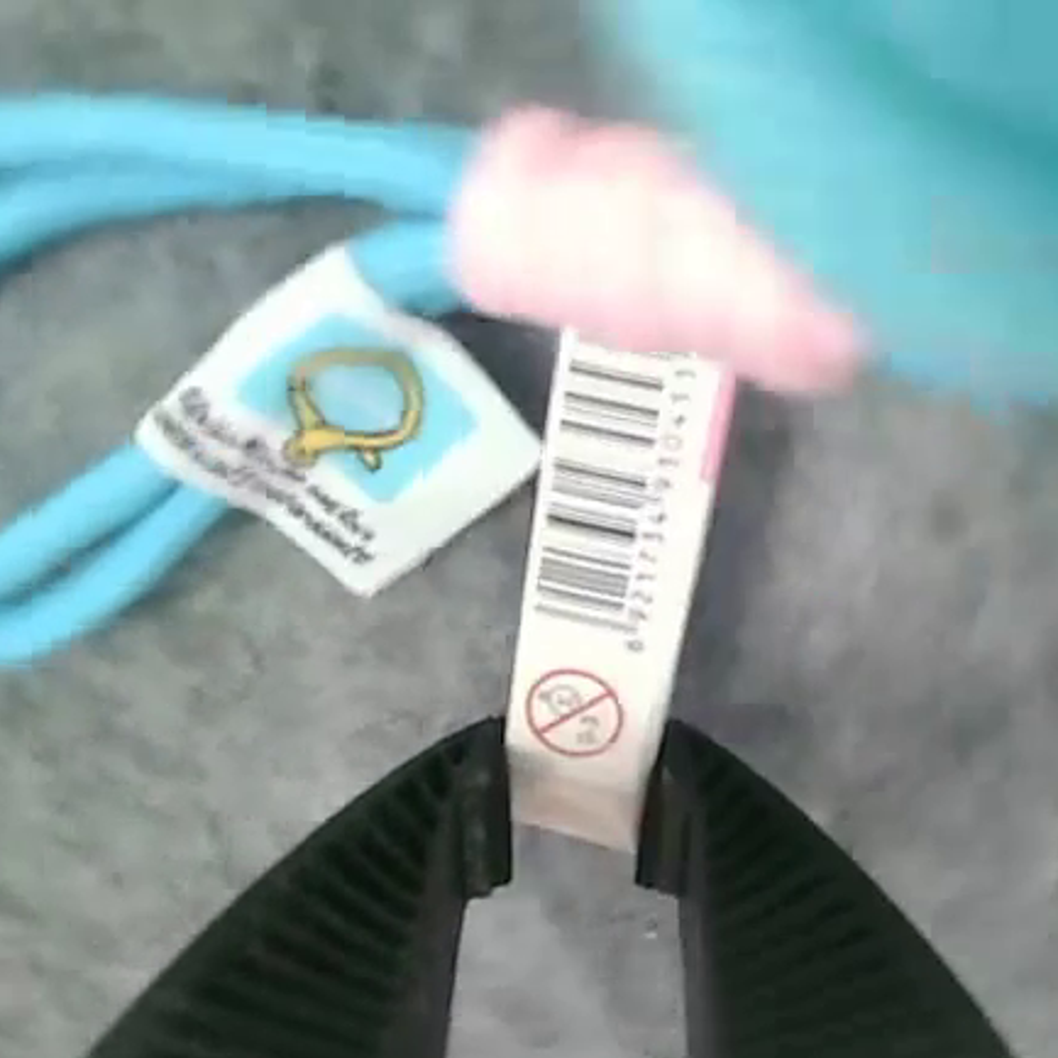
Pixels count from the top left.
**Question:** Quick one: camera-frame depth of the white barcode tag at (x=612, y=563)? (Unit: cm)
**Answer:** ~10.8 cm

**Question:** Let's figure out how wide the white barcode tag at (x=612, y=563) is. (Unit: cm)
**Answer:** ~1.7 cm

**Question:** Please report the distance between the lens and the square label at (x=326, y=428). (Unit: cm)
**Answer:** ~10.6 cm

